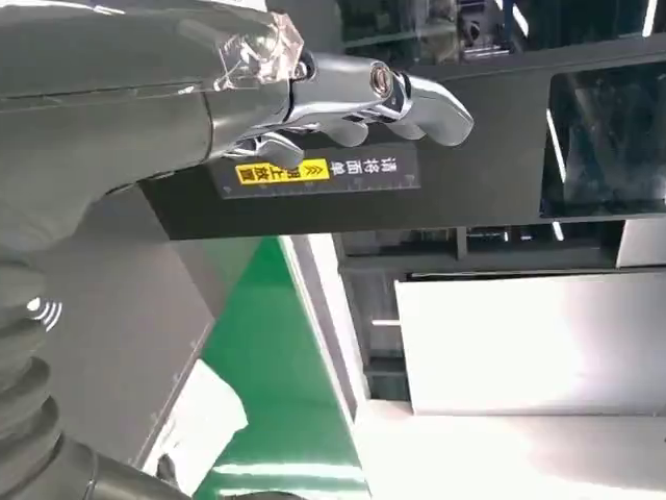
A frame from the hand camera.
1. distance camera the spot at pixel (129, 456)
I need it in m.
It's roughly 0.463 m from the lens.
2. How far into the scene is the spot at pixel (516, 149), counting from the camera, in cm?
37.9 cm from the camera.
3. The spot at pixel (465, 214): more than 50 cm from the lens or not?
no
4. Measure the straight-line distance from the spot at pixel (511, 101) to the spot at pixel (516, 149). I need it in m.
Looks like 0.044 m.
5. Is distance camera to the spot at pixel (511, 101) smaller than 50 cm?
yes
